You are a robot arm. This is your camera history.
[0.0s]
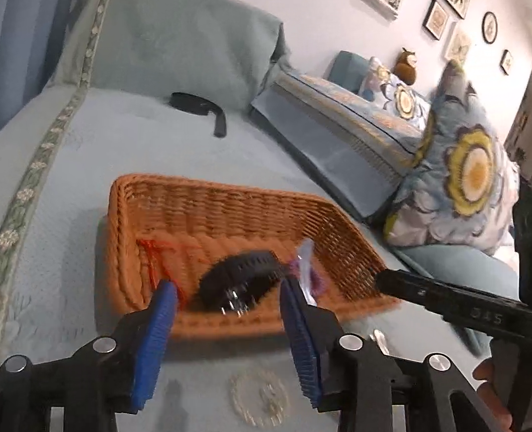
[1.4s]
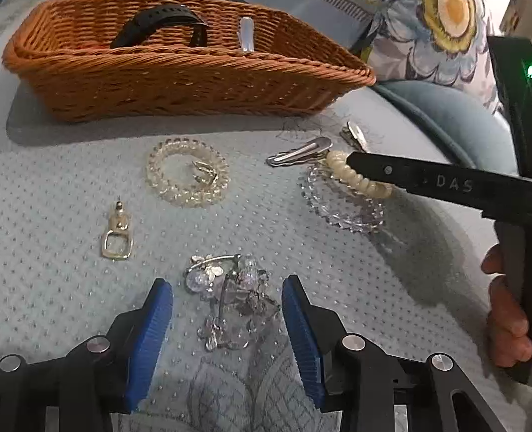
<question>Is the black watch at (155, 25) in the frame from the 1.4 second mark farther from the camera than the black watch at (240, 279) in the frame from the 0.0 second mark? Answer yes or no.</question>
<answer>No</answer>
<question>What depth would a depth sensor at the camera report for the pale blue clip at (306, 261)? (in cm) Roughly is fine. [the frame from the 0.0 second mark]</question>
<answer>~33 cm</answer>
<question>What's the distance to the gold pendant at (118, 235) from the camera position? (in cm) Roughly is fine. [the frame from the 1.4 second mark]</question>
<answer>~13 cm</answer>
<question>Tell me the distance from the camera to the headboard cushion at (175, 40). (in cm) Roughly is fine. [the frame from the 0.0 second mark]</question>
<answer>~92 cm</answer>
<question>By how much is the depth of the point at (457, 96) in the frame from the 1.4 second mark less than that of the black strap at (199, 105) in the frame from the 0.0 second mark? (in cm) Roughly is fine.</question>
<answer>51 cm</answer>
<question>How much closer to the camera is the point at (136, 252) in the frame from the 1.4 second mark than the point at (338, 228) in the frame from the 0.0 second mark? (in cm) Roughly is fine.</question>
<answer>27 cm</answer>
